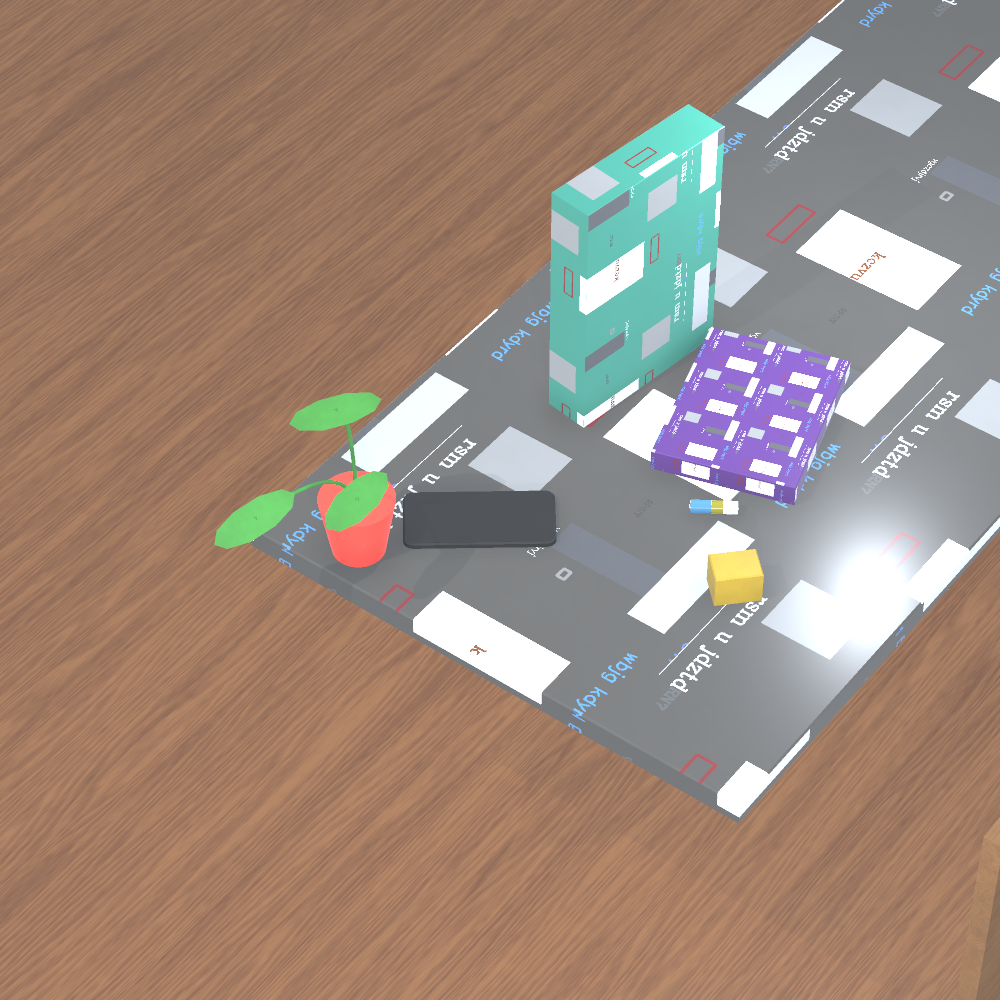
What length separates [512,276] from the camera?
4.733m

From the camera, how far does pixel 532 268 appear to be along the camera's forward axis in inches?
186.82

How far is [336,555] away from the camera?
329.7 cm

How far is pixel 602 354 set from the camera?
3386mm

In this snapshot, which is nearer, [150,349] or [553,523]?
[553,523]

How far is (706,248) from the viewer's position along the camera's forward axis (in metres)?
3.427

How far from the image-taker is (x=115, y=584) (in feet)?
14.113

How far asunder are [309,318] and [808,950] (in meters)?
1.306

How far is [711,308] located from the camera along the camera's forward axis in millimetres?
3502

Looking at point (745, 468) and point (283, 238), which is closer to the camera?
point (745, 468)

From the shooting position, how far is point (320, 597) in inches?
168.68

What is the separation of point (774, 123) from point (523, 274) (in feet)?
3.242

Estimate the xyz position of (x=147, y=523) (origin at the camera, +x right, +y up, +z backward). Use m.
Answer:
(-0.482, -0.032, -4.381)

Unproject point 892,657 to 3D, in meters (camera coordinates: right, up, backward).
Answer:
(0.515, -0.207, -4.208)

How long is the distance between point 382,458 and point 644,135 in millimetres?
441

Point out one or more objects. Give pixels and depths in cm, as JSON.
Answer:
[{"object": "phone", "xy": [479, 519], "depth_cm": 333.3}, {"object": "battery", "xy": [713, 507], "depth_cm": 333.9}]

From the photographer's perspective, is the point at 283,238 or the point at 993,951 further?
the point at 283,238

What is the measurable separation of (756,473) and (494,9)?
2.004 metres
